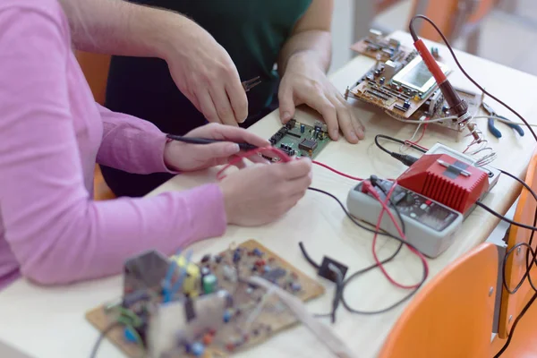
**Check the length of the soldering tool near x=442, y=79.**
207 mm

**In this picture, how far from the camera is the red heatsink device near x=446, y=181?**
1118 mm

